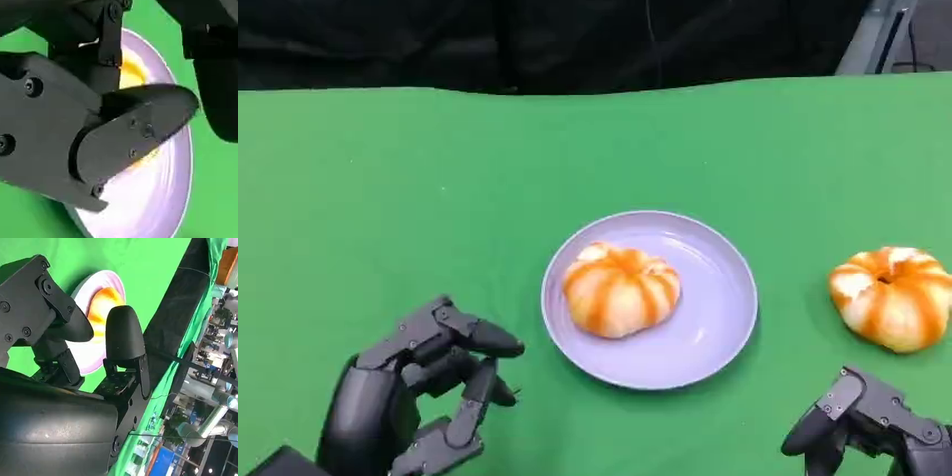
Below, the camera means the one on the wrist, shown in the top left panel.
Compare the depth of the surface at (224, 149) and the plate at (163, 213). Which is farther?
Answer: the surface at (224, 149)
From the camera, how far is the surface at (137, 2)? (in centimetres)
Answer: about 45 cm
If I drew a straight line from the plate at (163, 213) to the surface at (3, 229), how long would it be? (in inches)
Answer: about 7 in
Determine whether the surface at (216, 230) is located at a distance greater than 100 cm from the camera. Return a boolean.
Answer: false
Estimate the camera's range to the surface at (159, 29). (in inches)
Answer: about 19 in
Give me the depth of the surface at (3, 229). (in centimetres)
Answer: about 27 cm
